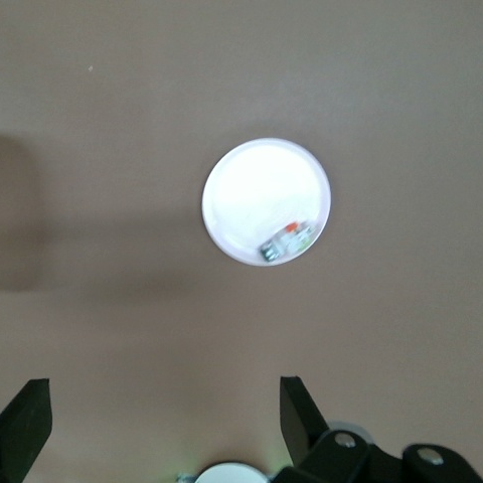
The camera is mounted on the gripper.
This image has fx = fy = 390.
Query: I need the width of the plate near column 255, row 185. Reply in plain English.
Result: Side to side, the width of the plate near column 255, row 185 is about 18.8 cm.
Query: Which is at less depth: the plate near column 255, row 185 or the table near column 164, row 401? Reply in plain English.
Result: For the plate near column 255, row 185 versus the table near column 164, row 401, closer to the camera is the plate.
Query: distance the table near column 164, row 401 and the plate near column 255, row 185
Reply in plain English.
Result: In the real scene, the table near column 164, row 401 and the plate near column 255, row 185 are separated by 40.0 cm, point to point.
